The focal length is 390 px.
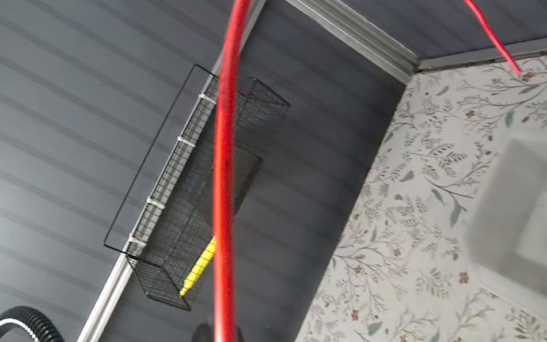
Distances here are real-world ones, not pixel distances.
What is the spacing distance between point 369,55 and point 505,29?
258mm

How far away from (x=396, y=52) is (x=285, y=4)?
26.6cm

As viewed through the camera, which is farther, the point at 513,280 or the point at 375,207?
the point at 375,207

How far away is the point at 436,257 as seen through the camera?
63.8cm

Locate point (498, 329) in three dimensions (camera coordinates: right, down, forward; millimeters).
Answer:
(262, 171, 527)

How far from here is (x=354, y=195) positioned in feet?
2.986

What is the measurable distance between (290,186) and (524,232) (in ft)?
1.357

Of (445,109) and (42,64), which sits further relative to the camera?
(445,109)

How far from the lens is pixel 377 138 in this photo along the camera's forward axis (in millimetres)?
915

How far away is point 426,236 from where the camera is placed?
66.7cm

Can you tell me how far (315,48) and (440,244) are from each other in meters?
0.428

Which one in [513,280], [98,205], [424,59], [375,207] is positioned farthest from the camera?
[424,59]

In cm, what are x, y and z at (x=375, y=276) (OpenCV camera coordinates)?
(16.9, 16.6, 72.4)

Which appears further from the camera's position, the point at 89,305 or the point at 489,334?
the point at 89,305

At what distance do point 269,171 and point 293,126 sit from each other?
0.104 meters

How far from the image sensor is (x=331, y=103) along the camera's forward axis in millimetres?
861

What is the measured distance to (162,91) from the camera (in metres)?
0.720

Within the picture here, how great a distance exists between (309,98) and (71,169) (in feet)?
1.633

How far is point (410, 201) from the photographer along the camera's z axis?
0.725 metres

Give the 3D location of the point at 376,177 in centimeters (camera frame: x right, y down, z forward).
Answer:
(20.2, 0.6, 82.6)

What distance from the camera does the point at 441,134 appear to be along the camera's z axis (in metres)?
0.729

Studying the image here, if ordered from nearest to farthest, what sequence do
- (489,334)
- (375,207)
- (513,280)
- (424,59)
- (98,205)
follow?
(513,280) < (489,334) < (98,205) < (375,207) < (424,59)

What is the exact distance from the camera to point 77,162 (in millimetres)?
678
